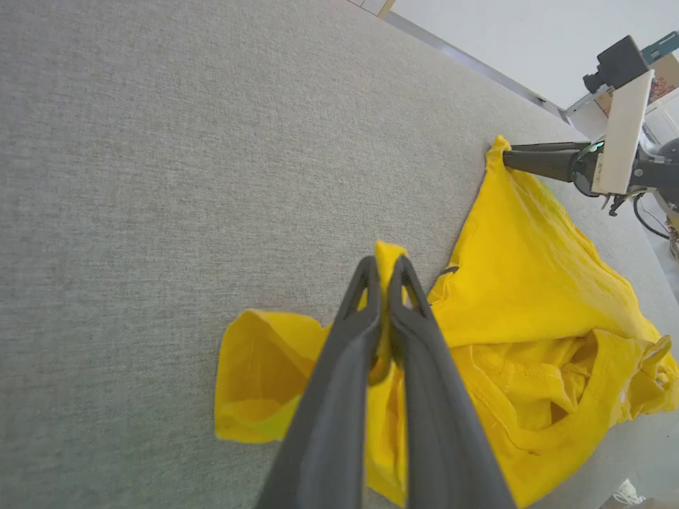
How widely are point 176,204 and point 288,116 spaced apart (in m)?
0.087

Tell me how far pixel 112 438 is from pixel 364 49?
30.1cm

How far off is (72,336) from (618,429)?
39.4cm

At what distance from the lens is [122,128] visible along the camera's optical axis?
15.6 centimetres

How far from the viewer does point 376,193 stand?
21.5cm

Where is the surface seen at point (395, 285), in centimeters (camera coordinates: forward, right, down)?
(8.8, 1.5, 0.8)

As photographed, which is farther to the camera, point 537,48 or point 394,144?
point 537,48

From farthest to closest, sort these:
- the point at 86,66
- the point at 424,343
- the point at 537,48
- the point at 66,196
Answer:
the point at 537,48
the point at 86,66
the point at 66,196
the point at 424,343

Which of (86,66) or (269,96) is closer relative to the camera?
(86,66)

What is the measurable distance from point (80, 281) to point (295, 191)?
9.9 centimetres

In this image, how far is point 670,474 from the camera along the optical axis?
3.041ft

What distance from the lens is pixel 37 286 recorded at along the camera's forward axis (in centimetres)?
12.4

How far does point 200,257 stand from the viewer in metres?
0.152

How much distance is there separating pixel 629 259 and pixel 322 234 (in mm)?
461

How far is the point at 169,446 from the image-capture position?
0.127 meters

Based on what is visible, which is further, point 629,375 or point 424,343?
point 629,375

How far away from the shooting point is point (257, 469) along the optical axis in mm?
138

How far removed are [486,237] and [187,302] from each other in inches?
8.15

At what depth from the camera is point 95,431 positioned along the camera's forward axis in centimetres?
12.0

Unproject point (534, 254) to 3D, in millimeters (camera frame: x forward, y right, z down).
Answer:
(271, 161, 0)

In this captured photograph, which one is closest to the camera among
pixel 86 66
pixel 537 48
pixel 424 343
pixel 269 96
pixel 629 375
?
pixel 424 343

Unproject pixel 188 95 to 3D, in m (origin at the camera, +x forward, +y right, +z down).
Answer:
(0.177, -0.076, -0.080)

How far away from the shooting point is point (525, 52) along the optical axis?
3.859 feet
